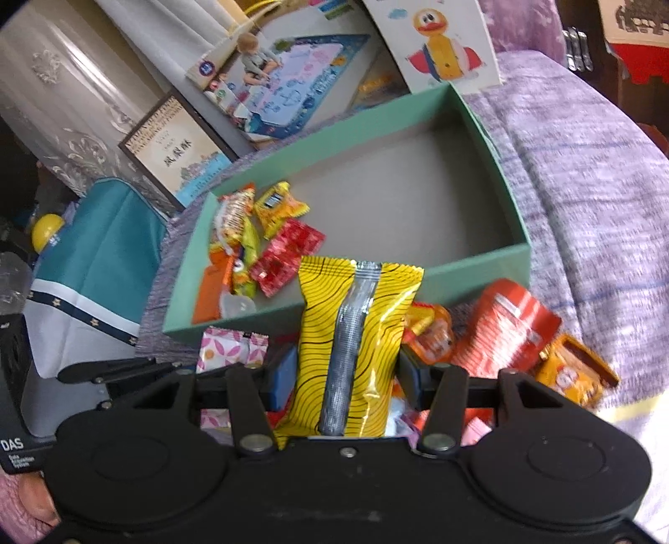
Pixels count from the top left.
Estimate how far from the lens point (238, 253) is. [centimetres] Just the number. 38.0
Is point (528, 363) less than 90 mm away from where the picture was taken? No.
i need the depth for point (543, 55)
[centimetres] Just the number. 34.6
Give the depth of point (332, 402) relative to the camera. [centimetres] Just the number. 11.2
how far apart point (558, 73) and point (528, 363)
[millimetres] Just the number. 425
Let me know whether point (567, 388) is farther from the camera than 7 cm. Yes.
